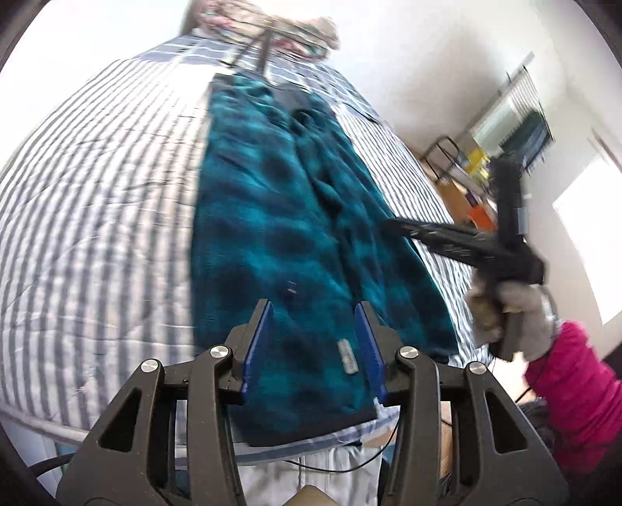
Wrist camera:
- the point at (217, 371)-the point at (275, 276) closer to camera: point at (217, 371)
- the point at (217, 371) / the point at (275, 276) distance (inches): 5.4
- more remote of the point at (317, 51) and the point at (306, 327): point at (317, 51)
